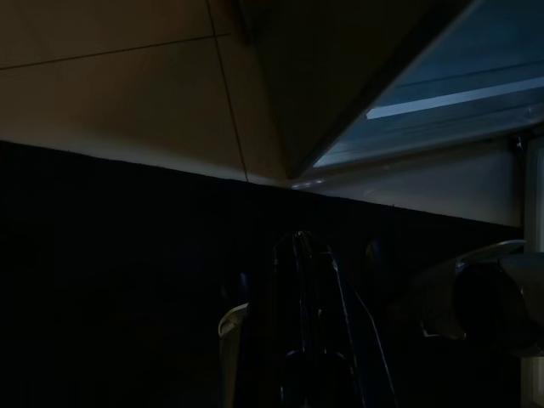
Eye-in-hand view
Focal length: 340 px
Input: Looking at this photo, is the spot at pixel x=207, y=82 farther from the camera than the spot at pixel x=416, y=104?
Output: Yes.
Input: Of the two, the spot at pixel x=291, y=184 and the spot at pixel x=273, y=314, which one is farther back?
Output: spot at pixel x=291, y=184
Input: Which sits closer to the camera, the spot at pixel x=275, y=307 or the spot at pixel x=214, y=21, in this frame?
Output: spot at pixel x=275, y=307
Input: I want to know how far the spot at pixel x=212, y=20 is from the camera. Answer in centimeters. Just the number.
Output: 69.6
